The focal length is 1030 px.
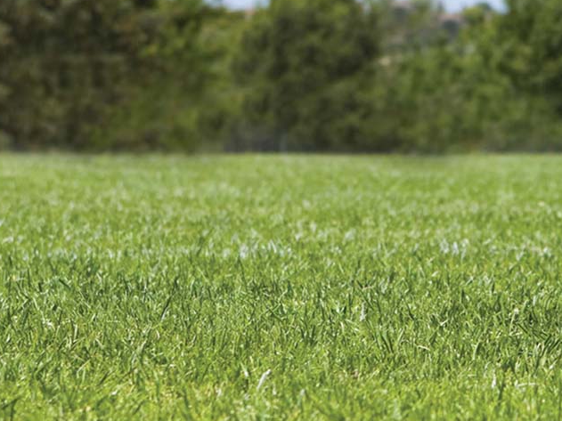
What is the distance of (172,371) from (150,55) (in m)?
54.5

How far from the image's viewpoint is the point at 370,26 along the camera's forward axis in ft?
217

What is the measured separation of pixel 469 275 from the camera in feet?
24.0

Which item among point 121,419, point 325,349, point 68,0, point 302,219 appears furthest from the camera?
point 68,0

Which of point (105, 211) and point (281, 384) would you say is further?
point (105, 211)

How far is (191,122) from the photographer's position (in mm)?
63268

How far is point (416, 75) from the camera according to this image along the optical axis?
69.1 meters

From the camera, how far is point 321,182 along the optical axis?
18588mm

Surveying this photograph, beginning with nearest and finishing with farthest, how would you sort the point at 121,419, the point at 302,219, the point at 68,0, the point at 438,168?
the point at 121,419 < the point at 302,219 < the point at 438,168 < the point at 68,0

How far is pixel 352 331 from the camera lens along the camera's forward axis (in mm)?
5561

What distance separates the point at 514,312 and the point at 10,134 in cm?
4972

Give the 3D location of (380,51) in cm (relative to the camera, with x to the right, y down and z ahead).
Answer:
(646, -1034, 6665)

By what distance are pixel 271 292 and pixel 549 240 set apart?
3.59 m

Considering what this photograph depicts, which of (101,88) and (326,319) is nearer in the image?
(326,319)

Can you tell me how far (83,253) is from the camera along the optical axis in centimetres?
844

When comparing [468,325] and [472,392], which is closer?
[472,392]

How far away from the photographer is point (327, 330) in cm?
561

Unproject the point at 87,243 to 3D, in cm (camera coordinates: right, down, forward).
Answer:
(-167, 29, 917)

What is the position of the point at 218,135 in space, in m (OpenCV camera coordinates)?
(-3.85, -4.65, 64.79)

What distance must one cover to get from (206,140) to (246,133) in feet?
8.25

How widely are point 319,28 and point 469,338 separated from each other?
6188 cm

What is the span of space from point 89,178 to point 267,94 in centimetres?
4649

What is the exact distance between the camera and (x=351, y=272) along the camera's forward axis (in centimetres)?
742
